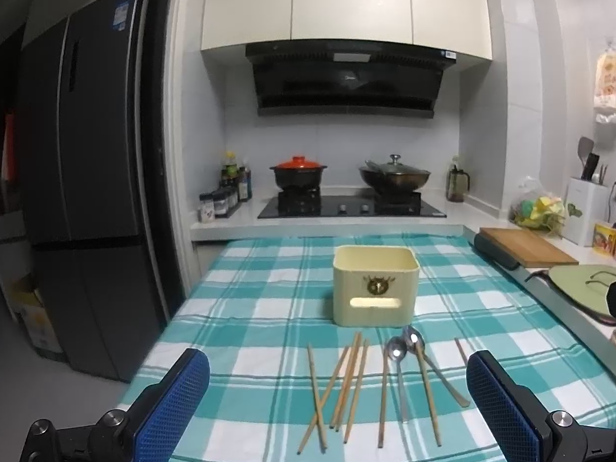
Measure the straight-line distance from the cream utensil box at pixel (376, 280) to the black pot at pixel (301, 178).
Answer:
82.1cm.
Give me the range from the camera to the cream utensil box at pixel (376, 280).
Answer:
54.8cm.
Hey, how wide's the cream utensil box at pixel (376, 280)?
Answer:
15.5cm.
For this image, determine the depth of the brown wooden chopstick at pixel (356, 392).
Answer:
42.6cm.
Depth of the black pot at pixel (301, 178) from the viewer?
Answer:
124.1cm.
